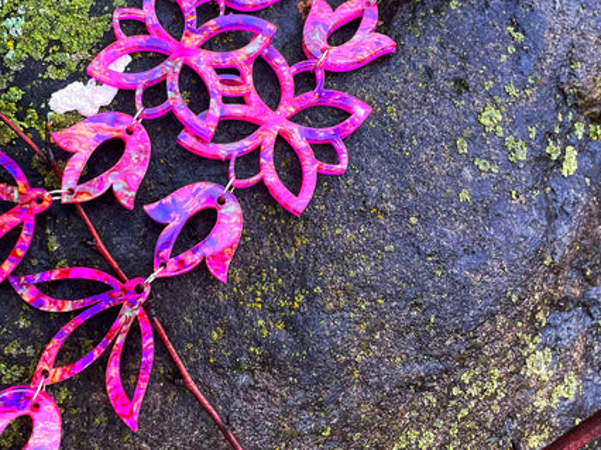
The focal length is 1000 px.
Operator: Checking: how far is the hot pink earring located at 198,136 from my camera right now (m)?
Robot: 0.243 m.
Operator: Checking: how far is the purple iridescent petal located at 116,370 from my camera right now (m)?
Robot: 0.232 m.
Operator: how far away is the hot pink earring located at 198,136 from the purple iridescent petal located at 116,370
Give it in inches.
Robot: 2.3 in.
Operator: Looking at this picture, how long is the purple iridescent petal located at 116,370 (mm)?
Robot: 27 mm.
